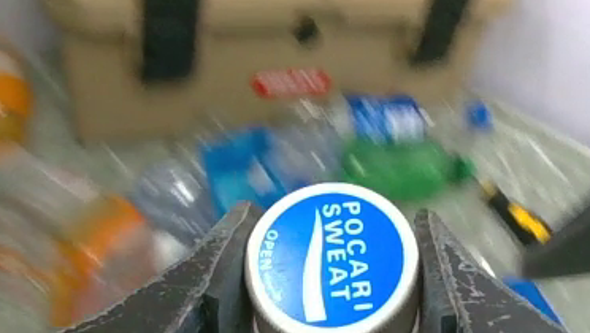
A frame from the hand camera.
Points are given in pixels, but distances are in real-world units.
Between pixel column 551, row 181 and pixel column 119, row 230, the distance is 47.7 cm.
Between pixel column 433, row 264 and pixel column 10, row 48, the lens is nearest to pixel column 433, row 264.
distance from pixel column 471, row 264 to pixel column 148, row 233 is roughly 41.4 cm
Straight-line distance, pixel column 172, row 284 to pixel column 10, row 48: 63.0 cm.
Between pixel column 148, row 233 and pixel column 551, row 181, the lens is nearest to pixel column 148, row 233.
